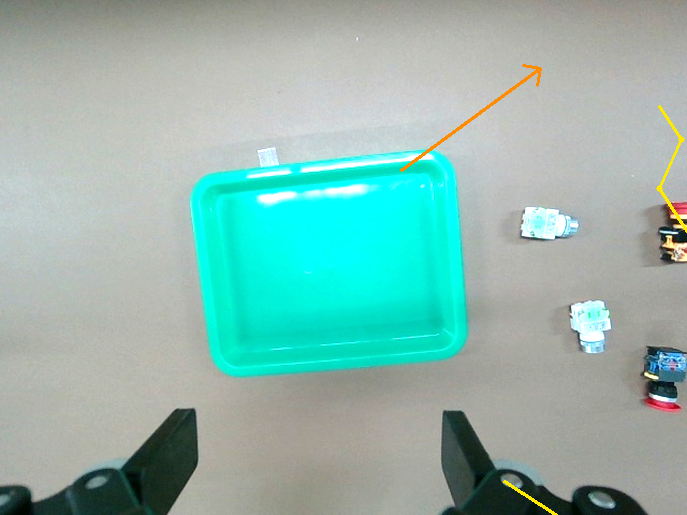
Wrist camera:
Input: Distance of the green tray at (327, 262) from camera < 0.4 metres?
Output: no
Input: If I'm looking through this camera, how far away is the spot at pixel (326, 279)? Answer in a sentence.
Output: From the viewpoint of this photo, the spot at pixel (326, 279) is 0.558 metres away.
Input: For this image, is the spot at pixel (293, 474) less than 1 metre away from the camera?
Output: yes
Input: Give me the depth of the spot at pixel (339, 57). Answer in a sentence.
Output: The estimated depth of the spot at pixel (339, 57) from the camera is 0.524 metres.
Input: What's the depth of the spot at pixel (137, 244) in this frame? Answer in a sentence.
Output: The distance between the lens and the spot at pixel (137, 244) is 0.562 metres.
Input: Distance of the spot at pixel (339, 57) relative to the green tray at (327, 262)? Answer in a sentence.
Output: The segment joining the green tray at (327, 262) and the spot at pixel (339, 57) has a length of 0.262 metres.
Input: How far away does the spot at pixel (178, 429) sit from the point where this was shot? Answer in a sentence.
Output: The range from the camera to the spot at pixel (178, 429) is 0.134 metres.
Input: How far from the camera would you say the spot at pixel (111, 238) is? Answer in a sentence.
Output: Relative to the camera, the spot at pixel (111, 238) sits at a depth of 0.562 metres.
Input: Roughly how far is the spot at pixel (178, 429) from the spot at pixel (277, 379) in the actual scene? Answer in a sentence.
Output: A string stretched from the spot at pixel (178, 429) to the spot at pixel (277, 379) would measure 0.460 metres.
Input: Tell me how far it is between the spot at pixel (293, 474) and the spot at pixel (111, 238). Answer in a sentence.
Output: The distance of the spot at pixel (293, 474) from the spot at pixel (111, 238) is about 0.419 metres.
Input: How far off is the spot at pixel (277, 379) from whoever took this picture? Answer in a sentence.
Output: From the lens, the spot at pixel (277, 379) is about 0.579 metres away.
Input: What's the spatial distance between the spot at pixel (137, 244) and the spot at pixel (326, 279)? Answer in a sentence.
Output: The distance separating the spot at pixel (137, 244) and the spot at pixel (326, 279) is roughly 0.261 metres.
